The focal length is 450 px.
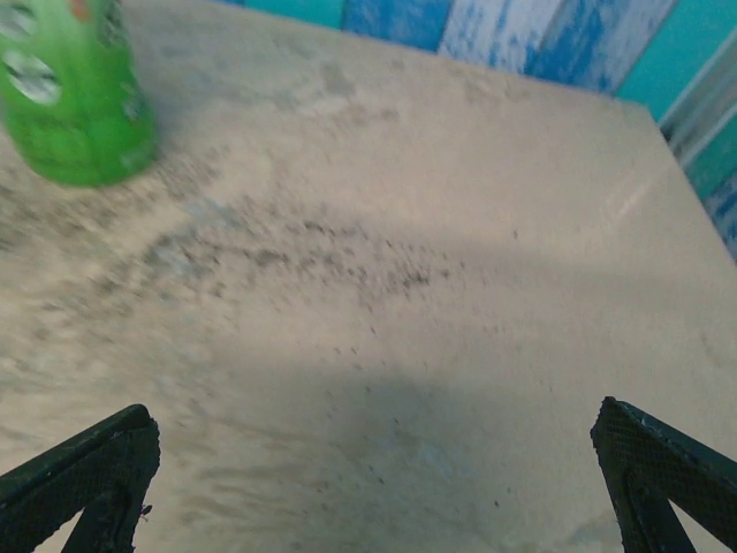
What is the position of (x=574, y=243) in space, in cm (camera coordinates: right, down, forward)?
(13.8, -2.0, 30.1)

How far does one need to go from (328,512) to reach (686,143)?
507 millimetres

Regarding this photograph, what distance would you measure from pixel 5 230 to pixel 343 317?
0.558 feet

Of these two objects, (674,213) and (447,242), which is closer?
(447,242)

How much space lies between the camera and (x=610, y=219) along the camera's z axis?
32.7 cm

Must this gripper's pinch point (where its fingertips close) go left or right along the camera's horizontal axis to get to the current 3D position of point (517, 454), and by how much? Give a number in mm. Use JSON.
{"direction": "right", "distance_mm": 66}

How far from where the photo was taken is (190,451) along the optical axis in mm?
176

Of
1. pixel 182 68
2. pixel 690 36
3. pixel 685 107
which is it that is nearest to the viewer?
pixel 182 68

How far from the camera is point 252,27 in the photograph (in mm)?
387

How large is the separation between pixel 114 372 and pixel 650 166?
423 millimetres

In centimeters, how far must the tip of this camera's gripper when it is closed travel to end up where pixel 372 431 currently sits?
10.6

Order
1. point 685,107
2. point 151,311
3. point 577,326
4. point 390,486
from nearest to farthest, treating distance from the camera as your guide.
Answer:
point 390,486, point 151,311, point 577,326, point 685,107

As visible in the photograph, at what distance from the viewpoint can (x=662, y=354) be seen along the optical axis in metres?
0.259

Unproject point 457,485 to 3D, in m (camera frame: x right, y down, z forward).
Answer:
(0.038, 0.089, 0.190)

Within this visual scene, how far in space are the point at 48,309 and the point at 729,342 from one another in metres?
0.374

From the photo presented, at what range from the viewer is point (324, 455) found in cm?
18.6

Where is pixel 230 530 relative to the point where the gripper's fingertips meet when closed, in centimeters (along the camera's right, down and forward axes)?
(-5.2, 6.1, 6.7)

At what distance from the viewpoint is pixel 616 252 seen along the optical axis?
30.5 centimetres

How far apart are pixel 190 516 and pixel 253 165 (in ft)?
0.644

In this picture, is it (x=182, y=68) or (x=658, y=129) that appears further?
(x=658, y=129)

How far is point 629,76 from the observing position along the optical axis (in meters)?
0.448

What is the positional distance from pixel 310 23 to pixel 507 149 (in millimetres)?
228

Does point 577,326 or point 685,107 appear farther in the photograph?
point 685,107

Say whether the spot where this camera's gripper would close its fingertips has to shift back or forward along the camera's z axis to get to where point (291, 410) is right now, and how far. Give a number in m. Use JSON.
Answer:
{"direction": "forward", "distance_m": 0.099}

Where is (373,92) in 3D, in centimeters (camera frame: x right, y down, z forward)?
(0.4, -14.6, 36.2)

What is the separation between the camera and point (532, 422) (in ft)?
0.705

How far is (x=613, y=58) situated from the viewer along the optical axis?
436mm
